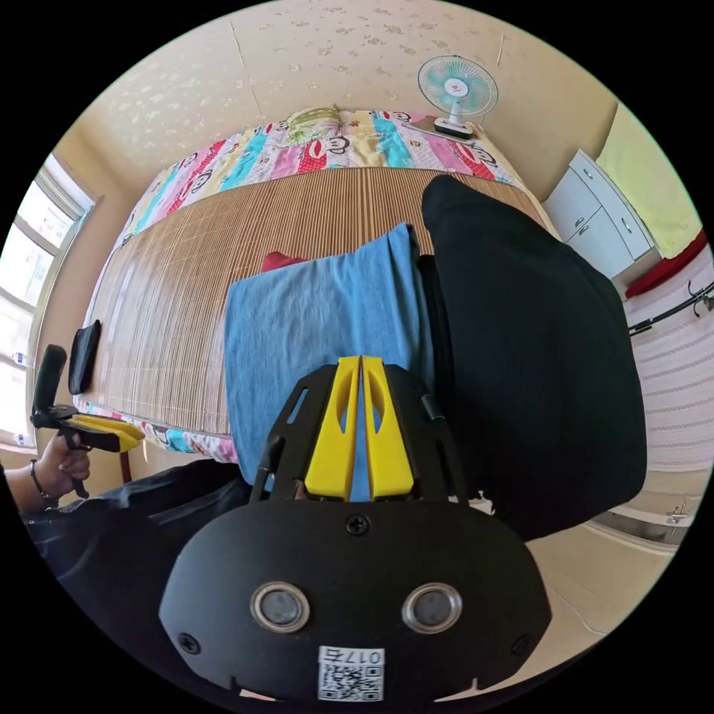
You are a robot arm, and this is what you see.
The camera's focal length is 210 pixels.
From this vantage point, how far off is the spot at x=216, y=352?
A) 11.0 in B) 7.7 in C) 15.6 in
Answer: C) 15.6 in
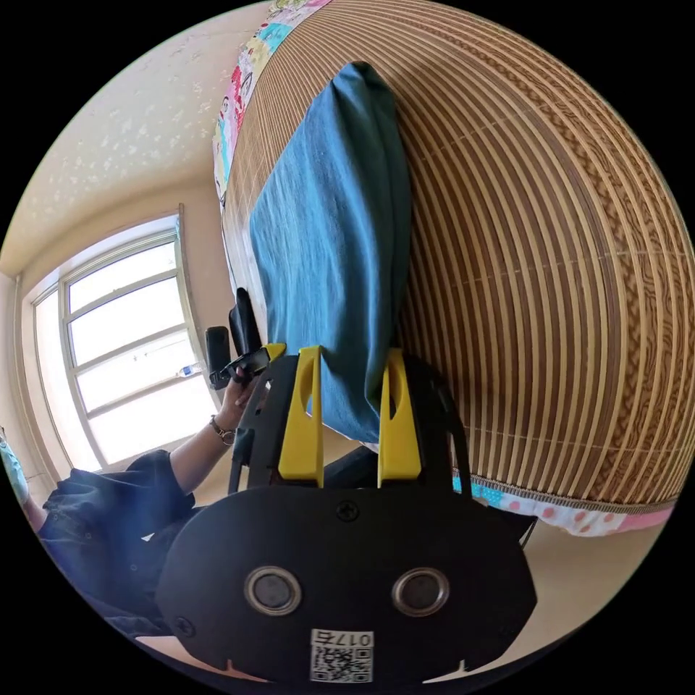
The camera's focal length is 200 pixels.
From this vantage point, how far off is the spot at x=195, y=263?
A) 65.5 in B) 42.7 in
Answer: B) 42.7 in
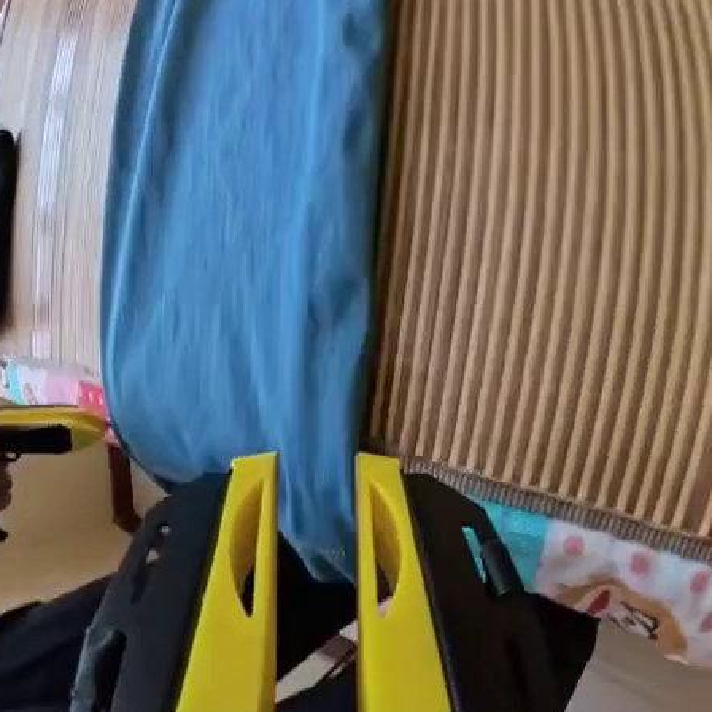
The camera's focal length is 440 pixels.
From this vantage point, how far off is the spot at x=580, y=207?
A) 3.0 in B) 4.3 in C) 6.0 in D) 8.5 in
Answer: C) 6.0 in
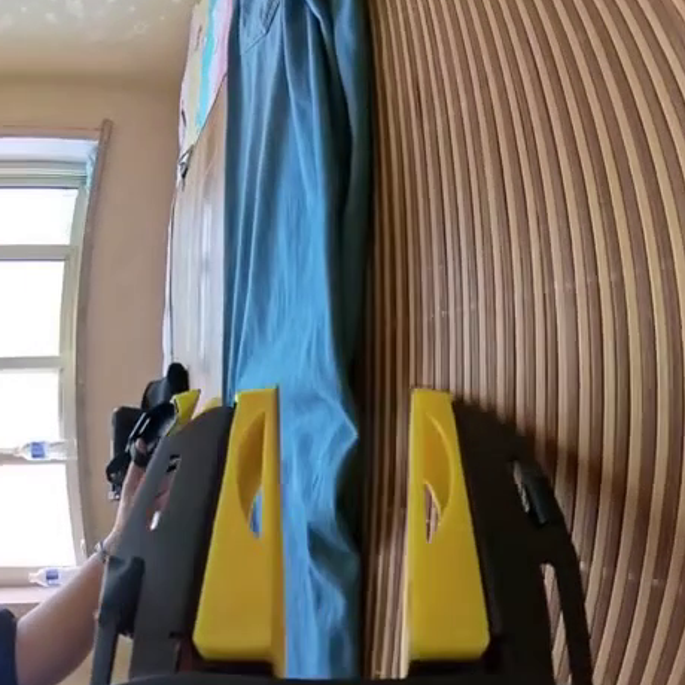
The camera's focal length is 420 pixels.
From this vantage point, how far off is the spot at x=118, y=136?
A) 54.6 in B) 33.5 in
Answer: A) 54.6 in
